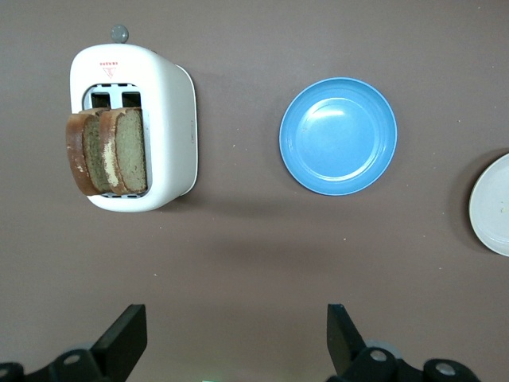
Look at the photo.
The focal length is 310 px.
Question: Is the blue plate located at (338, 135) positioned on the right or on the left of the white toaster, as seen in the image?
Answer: right

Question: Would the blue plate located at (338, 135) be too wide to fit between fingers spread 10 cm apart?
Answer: yep

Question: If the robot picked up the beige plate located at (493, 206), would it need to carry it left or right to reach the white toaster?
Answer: left

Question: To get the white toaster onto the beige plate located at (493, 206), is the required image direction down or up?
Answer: down

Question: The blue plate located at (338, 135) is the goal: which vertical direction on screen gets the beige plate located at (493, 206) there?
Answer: up

